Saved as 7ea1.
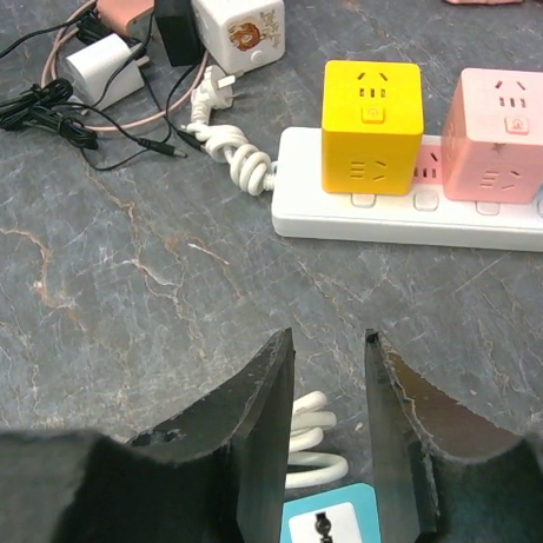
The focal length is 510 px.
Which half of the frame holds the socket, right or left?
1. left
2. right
2. right
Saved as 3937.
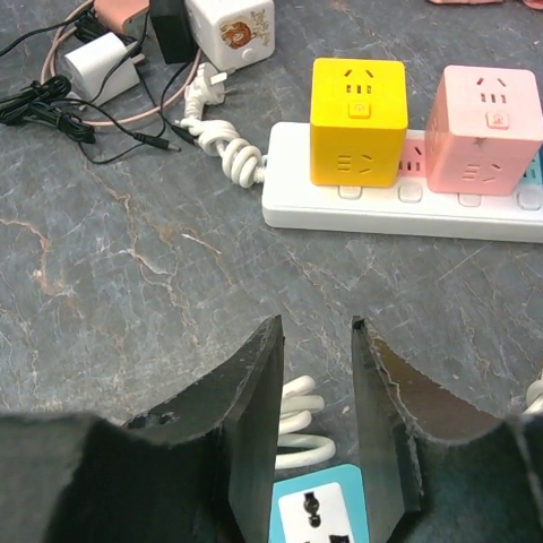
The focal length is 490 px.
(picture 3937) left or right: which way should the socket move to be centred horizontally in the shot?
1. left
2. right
1. left
